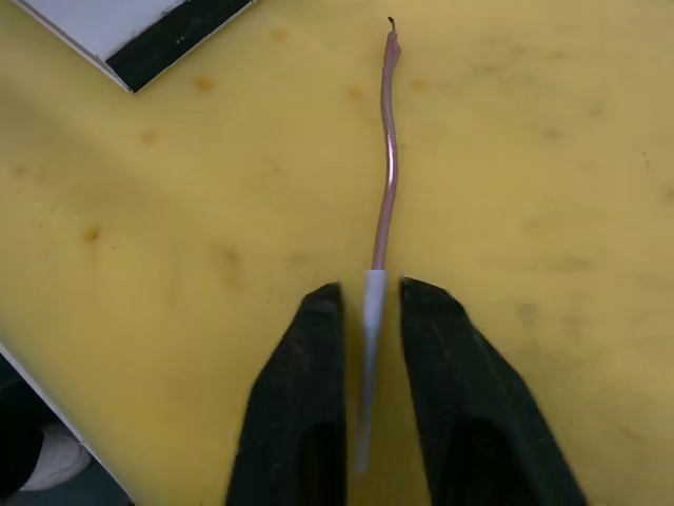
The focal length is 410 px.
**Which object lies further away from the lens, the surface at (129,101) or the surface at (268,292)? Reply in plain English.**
My answer is the surface at (129,101).

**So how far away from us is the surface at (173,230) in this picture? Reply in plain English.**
That's 11.3 cm.

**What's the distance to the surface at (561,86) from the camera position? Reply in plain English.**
Maybe 13.8 cm.

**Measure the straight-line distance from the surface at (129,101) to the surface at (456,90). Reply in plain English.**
It comes to 10.5 cm.

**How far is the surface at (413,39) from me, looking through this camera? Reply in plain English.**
14.1 cm.

